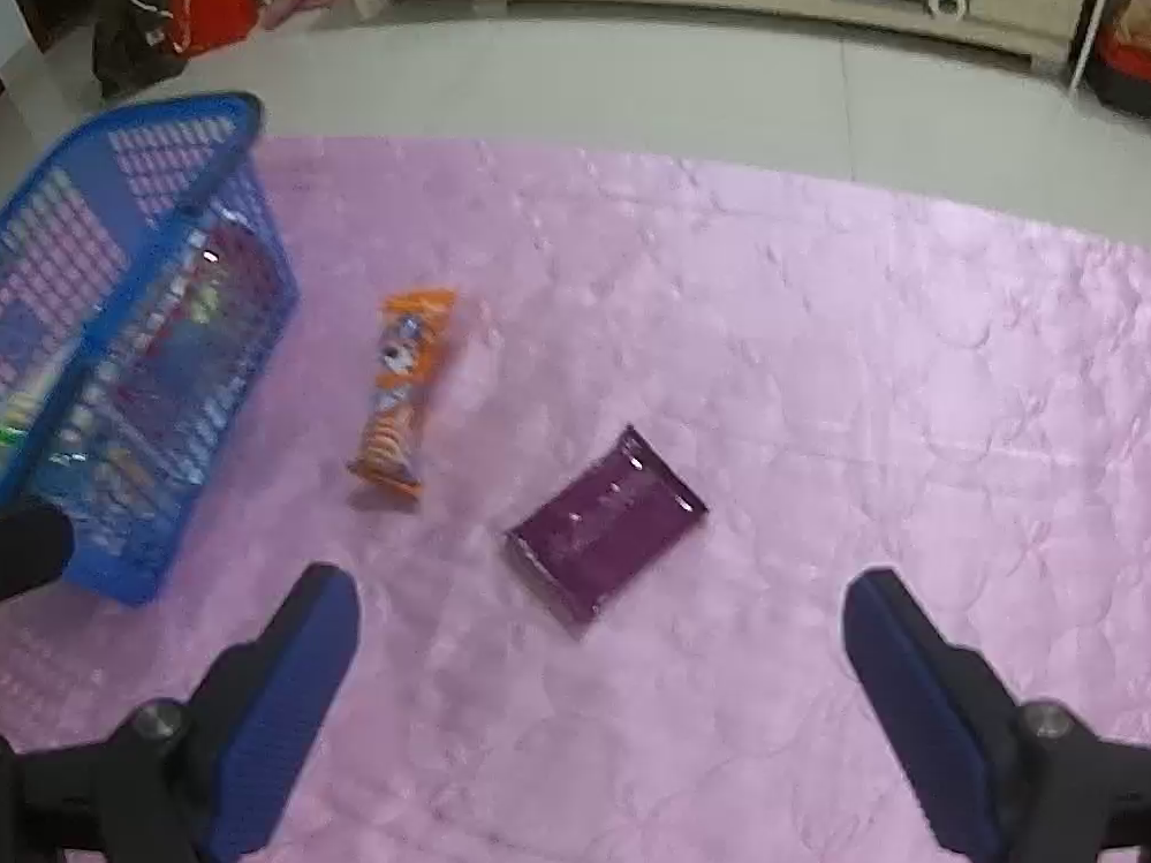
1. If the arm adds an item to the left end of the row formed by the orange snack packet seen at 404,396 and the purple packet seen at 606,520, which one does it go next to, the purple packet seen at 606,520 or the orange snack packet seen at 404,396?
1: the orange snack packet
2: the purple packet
1
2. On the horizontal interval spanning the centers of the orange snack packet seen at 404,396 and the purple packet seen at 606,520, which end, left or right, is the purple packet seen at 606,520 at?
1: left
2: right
2
